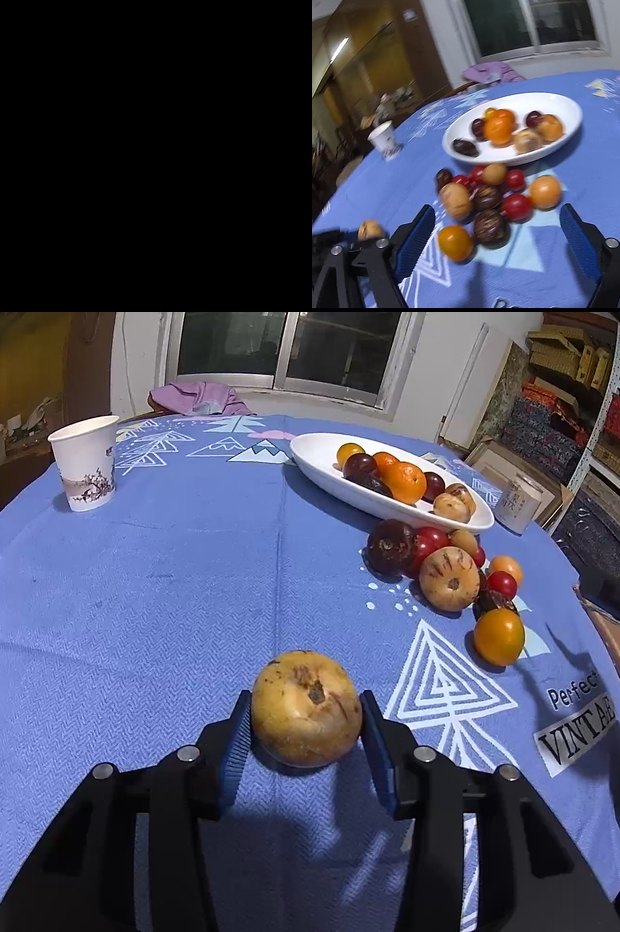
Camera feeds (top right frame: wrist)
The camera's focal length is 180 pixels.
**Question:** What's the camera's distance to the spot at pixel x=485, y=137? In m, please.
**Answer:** roughly 0.325 m

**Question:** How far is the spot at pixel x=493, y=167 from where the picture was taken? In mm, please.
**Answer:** roughly 217 mm

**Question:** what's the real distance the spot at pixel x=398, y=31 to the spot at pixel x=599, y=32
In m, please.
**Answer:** roughly 1.489 m

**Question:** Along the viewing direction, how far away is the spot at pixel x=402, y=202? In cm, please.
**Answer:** roughly 29.2 cm

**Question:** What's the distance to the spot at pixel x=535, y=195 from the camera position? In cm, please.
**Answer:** roughly 17.6 cm

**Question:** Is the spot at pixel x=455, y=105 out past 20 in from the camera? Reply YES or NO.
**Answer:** YES

